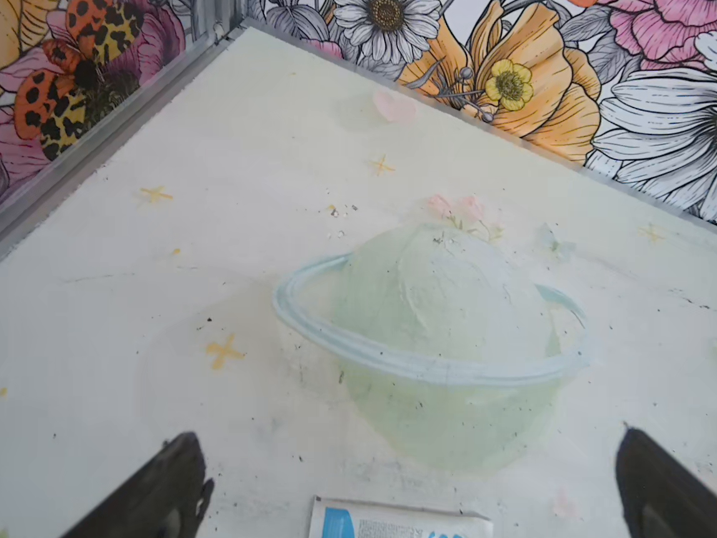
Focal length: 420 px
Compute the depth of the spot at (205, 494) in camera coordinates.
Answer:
0.260m.
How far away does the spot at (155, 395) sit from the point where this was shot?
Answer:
0.280m.
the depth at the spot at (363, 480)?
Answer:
0.276m.
